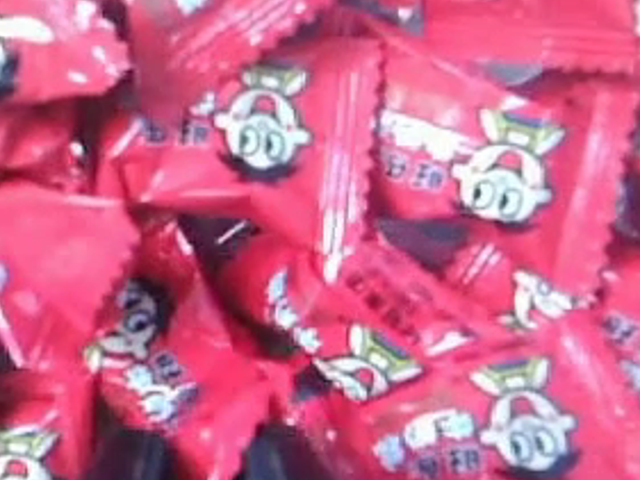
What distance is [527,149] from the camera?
0.149 metres

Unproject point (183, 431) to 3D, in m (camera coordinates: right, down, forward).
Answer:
(-0.014, 0.019, 0.111)

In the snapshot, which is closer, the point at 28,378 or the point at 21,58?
the point at 21,58

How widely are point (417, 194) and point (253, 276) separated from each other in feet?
0.083

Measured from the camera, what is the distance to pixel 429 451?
150 mm

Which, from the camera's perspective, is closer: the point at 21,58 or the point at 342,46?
the point at 21,58

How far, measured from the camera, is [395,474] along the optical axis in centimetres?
15.2

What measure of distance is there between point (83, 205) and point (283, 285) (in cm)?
3.2

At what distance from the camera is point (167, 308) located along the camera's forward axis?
0.507 feet

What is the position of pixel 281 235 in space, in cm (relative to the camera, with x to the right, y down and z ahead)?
(-0.5, -0.1, 15.2)

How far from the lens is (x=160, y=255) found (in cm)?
15.4

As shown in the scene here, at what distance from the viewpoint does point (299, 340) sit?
154 mm

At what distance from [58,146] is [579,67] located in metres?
0.067

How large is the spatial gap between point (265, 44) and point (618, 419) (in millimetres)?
67

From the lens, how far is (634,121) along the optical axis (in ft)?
0.495

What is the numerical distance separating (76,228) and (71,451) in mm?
38

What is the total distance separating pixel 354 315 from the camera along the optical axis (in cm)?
15.0

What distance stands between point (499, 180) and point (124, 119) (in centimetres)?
5.0

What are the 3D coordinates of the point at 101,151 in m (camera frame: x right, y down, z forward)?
(-0.029, -0.012, 0.146)

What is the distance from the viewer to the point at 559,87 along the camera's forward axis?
152mm
